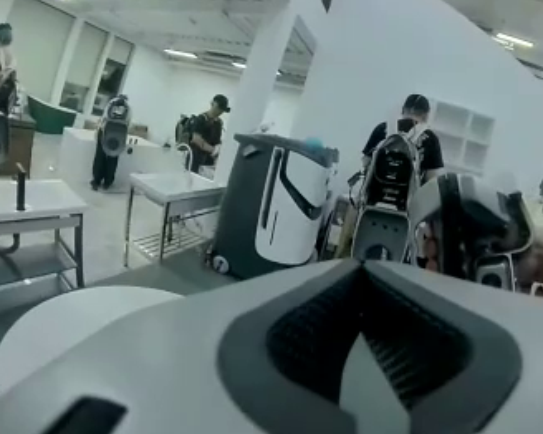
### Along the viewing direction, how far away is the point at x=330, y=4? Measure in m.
~2.379 m

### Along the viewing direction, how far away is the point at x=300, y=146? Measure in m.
~1.623 m

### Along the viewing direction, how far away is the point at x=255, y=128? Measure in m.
~2.226 m

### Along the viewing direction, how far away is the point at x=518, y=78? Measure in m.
~1.553 m

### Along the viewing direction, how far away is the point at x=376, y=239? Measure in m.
~1.372 m

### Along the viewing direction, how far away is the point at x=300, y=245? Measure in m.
~1.799 m

